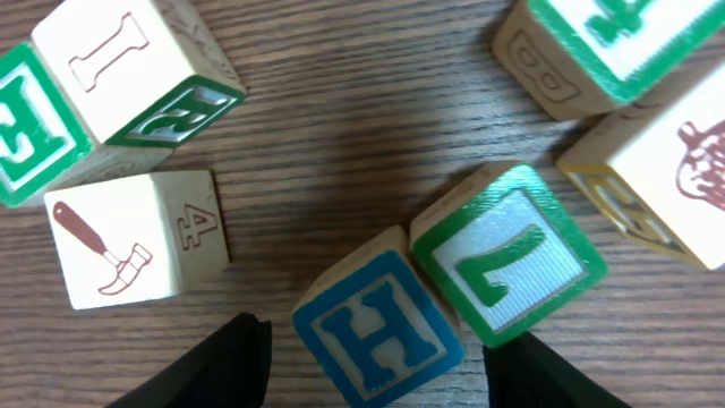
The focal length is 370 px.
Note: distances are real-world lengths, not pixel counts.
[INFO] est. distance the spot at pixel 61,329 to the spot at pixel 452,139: 151 millimetres
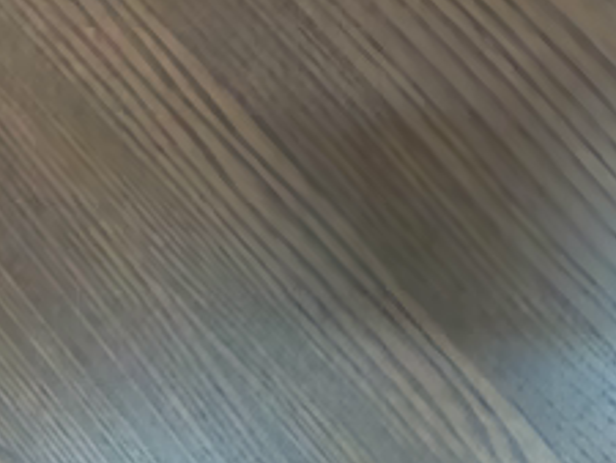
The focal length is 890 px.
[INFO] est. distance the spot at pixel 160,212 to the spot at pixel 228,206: 27 millimetres
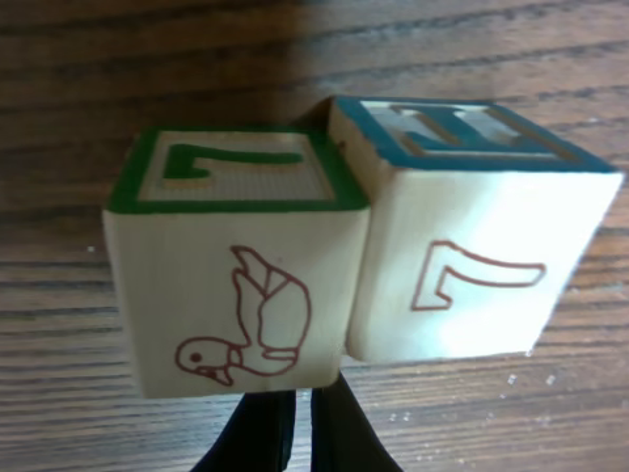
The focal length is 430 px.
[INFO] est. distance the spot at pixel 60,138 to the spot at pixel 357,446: 65 millimetres
